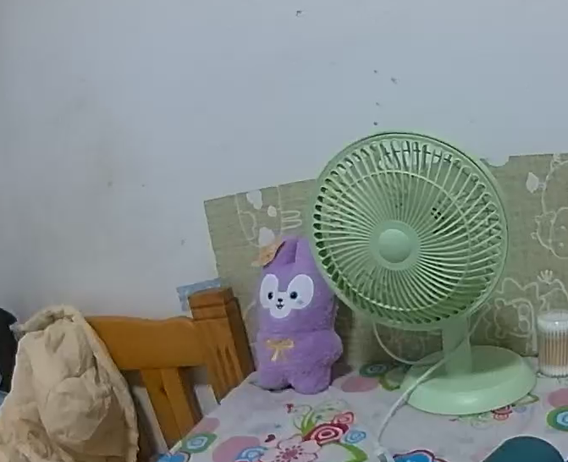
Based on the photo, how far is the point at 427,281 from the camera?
507 millimetres

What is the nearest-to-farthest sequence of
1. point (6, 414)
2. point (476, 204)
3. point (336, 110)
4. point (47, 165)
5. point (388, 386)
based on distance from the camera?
point (476, 204)
point (388, 386)
point (336, 110)
point (6, 414)
point (47, 165)

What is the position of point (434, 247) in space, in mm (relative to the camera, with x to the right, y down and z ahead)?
(145, 14, 493)

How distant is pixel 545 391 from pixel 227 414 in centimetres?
42.8

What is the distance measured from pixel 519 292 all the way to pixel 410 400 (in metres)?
0.224

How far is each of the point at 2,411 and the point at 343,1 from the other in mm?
868

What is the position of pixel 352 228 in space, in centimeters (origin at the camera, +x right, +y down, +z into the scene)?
(7.1, -0.2, 54.2)

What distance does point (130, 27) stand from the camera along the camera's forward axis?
86.7 centimetres

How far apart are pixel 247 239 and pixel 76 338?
0.380 metres

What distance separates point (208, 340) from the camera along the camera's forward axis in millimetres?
835

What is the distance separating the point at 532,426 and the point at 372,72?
51.2 centimetres

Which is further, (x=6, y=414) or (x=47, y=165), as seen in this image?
(x=47, y=165)

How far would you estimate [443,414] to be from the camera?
1.823 feet

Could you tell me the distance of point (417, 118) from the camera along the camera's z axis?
0.696 meters

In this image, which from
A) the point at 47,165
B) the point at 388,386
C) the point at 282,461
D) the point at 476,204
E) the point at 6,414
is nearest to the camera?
the point at 476,204

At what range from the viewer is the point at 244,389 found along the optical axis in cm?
76.8

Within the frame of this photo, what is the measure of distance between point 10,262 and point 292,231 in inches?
28.26

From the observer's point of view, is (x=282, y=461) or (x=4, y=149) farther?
(x=4, y=149)

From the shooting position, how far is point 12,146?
1038 millimetres

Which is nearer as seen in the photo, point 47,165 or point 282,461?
point 282,461

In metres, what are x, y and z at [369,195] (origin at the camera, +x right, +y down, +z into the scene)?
(0.085, -0.037, 0.528)

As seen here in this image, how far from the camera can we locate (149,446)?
39.63 inches

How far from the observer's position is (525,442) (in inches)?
14.61
